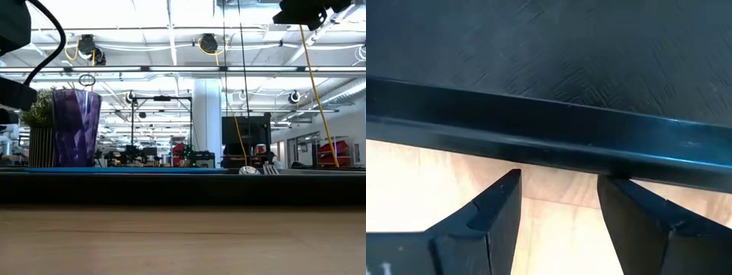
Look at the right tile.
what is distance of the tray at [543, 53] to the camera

11.6 cm

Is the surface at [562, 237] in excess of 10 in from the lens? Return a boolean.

false

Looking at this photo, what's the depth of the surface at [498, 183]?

8.8 cm

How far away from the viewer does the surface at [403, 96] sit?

10.9 cm

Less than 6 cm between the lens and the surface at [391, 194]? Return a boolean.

false

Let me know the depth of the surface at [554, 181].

12.3 cm

